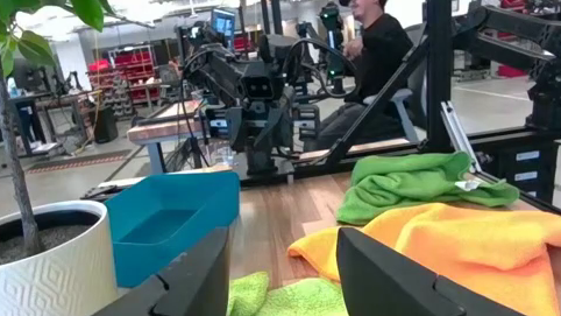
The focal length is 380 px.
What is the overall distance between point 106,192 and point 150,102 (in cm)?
396.1

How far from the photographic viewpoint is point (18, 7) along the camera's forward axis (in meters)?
0.222

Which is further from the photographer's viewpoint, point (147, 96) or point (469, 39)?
point (147, 96)

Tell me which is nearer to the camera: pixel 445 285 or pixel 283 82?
pixel 445 285

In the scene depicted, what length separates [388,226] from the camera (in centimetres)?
48.5

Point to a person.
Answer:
(375, 37)

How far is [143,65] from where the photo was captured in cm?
435.0

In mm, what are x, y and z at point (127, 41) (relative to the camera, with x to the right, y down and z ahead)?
(-1771, -1343, 4314)

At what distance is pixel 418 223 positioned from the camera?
451mm

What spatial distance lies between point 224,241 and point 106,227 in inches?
10.59

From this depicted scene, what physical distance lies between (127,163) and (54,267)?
3.542 meters

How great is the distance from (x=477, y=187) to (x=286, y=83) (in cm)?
34.2

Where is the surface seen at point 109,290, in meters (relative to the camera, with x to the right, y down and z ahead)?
(-0.153, 0.119, 0.321)

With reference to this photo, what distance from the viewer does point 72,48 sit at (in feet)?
13.991

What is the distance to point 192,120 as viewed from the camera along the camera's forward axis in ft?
5.333

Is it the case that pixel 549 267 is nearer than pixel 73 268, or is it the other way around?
pixel 73 268

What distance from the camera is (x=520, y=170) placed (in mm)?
705

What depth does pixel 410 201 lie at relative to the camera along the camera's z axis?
567 mm
